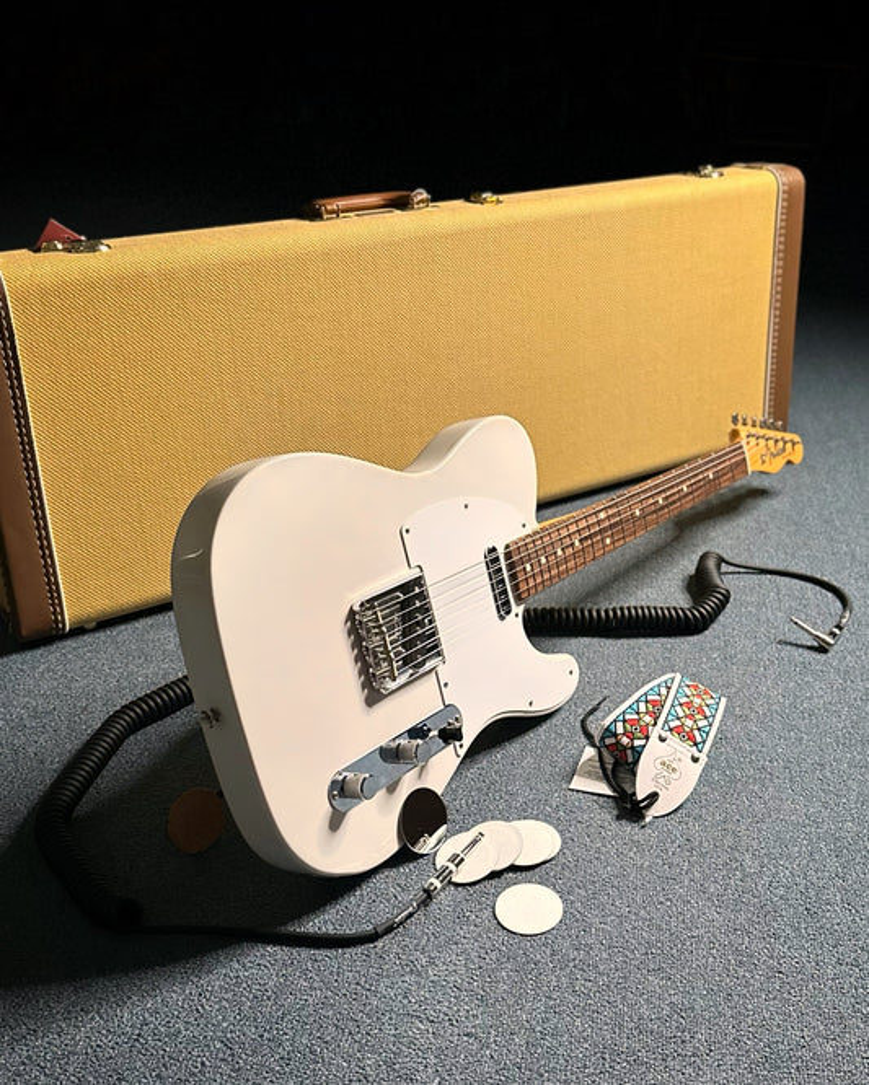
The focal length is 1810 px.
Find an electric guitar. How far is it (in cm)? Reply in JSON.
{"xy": [387, 623], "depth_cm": 155.7}
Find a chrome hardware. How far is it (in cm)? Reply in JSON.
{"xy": [395, 758], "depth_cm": 155.5}
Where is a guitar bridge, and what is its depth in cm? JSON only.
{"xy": [398, 634], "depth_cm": 156.8}
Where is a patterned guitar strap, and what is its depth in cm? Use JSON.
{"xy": [656, 743], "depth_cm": 168.2}
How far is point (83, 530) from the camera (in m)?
1.85
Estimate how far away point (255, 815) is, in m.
1.47
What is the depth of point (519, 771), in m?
1.71
